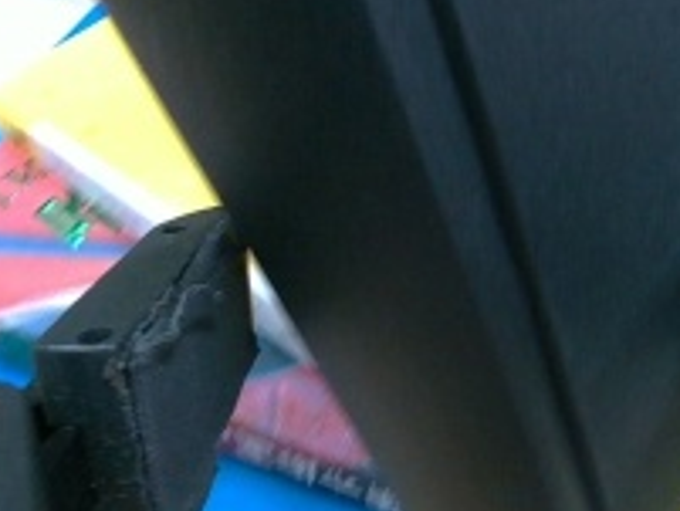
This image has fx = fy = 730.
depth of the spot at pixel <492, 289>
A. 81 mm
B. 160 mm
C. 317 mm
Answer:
A.
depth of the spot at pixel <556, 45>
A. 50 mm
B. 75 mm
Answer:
B.
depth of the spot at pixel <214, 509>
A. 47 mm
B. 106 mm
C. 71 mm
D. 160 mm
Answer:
D.
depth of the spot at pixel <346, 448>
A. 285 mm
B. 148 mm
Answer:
B.
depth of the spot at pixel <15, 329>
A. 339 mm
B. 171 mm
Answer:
B.
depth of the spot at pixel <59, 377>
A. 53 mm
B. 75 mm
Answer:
B.
